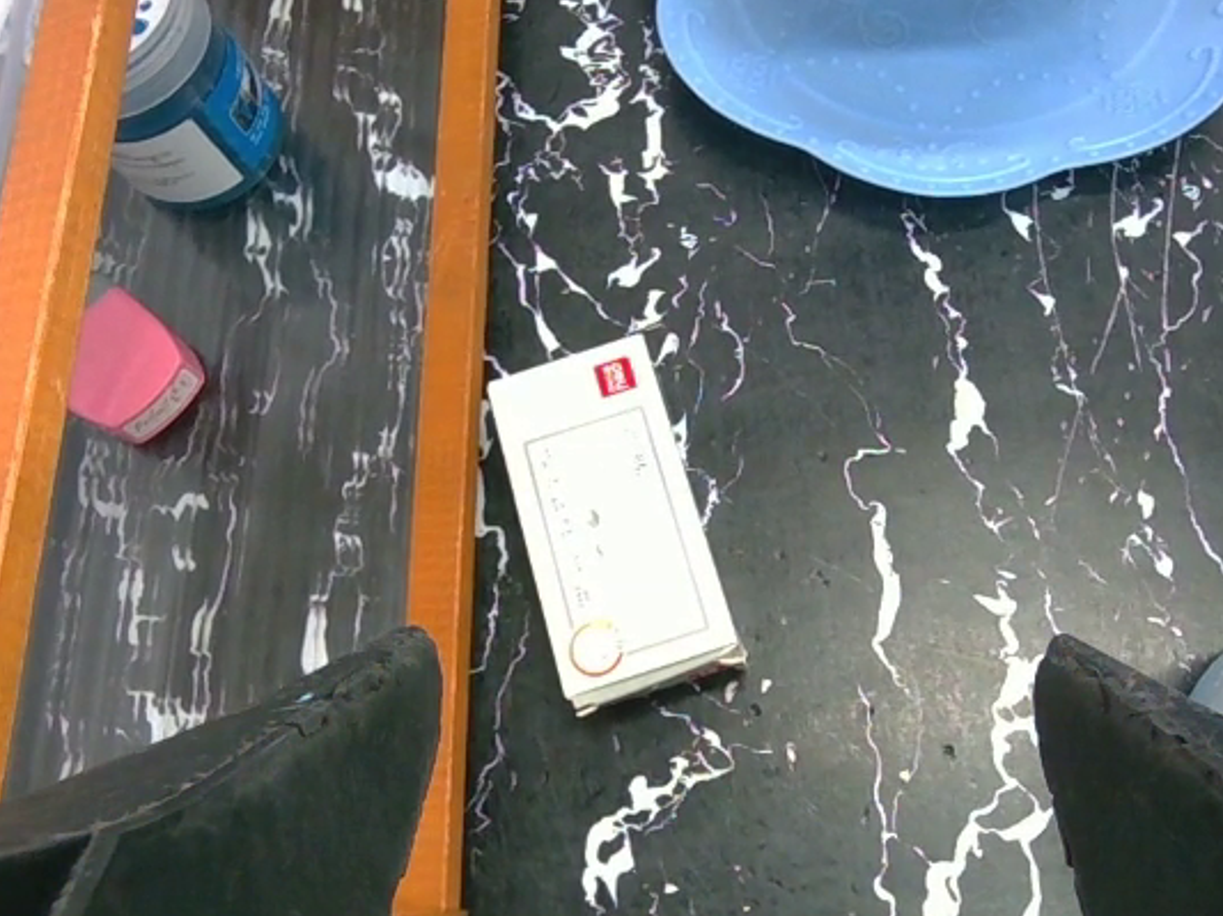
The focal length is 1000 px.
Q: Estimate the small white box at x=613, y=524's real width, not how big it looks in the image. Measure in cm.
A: Maybe 5.5 centimeters.
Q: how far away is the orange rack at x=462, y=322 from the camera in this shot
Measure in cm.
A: 34.8 centimeters.
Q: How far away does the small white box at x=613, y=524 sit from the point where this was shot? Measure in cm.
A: About 31.2 centimeters from the camera.
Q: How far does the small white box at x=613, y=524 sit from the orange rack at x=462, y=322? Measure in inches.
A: I'd say 3.9 inches.
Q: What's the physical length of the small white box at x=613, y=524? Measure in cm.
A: Somewhere around 11.5 centimeters.
